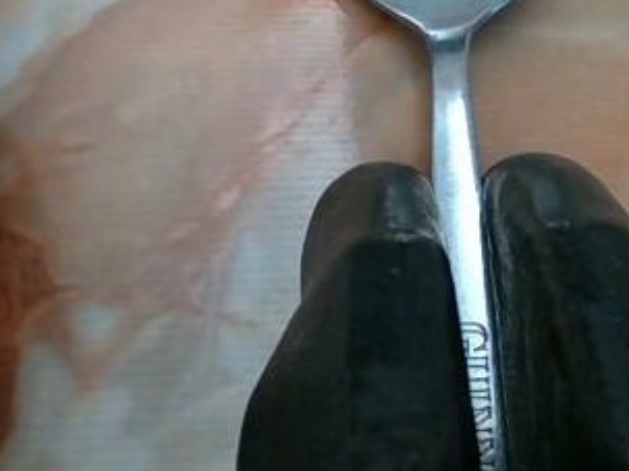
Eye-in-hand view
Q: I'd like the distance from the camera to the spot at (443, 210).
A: Depth: 4 inches.
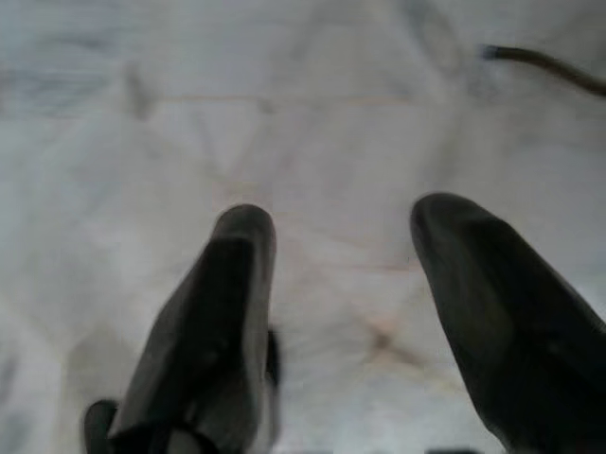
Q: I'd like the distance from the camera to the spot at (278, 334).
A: Depth: 24 inches.
